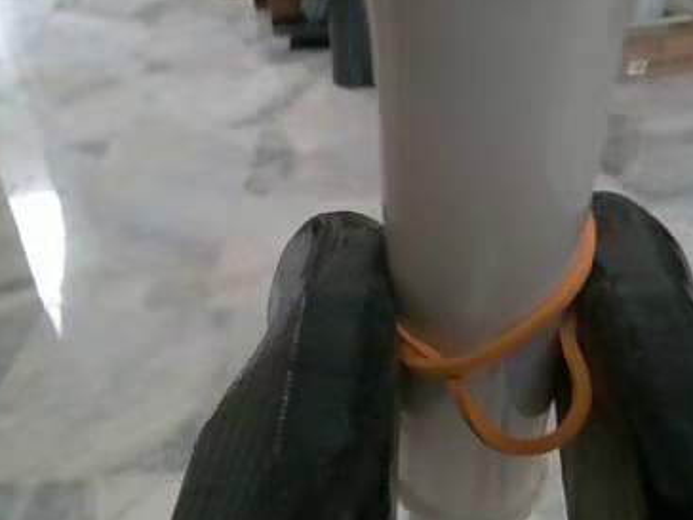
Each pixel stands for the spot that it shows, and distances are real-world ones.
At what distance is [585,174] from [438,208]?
14mm

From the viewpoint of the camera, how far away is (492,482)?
0.329 feet

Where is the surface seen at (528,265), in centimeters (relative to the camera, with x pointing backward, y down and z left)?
(-7.2, 0.0, -1.7)

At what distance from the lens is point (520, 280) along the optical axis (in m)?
0.073

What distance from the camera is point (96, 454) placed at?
3.415ft

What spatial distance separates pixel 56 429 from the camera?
42.39 inches

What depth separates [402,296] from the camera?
0.255 ft

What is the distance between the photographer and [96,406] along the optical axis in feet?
3.623

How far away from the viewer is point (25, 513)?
984 millimetres

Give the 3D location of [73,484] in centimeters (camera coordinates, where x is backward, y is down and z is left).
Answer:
(-100.8, 27.3, 33.2)

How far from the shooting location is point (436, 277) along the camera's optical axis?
0.074 metres

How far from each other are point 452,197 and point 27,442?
3.627 ft

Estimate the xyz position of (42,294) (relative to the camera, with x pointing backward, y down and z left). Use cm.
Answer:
(-129.7, 5.2, 48.2)

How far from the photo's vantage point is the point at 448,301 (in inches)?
2.94
